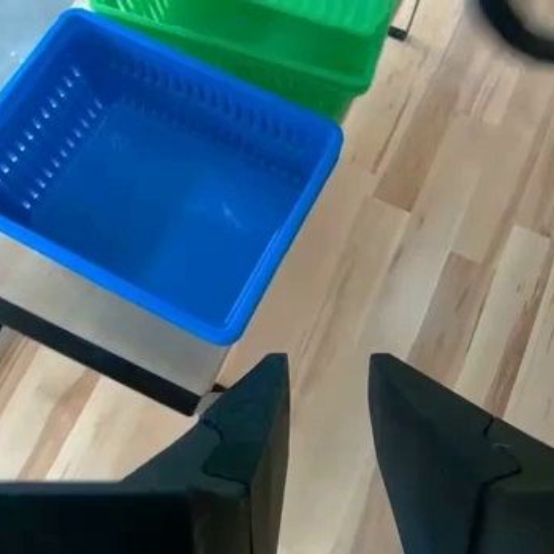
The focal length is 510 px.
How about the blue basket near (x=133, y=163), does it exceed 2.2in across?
yes
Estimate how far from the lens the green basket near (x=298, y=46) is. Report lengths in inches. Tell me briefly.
Measured from the camera, the green basket near (x=298, y=46) is 10.5in away.
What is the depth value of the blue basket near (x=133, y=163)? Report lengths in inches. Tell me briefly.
In camera coordinates, the blue basket near (x=133, y=163) has a depth of 11.6in.
